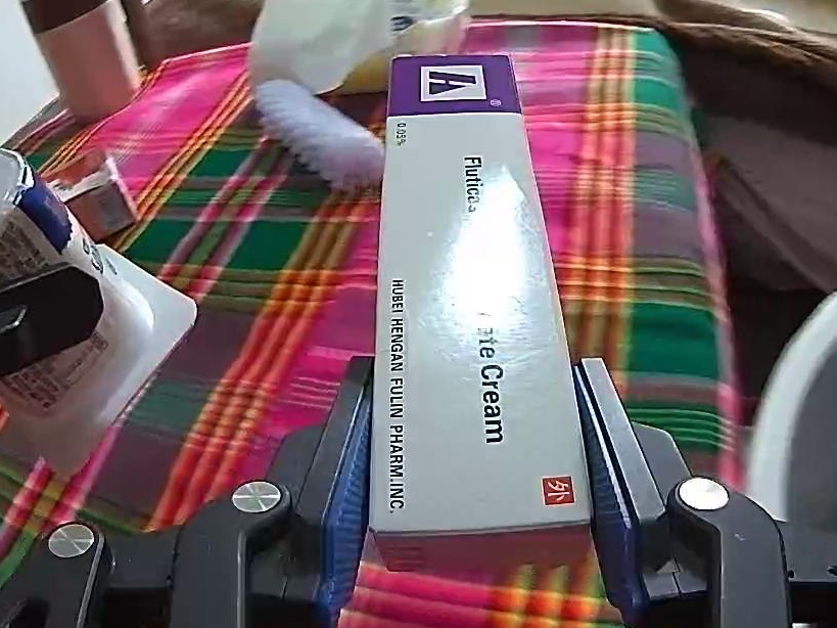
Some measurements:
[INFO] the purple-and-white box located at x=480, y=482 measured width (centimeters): 3.3
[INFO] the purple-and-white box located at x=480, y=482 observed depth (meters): 0.091
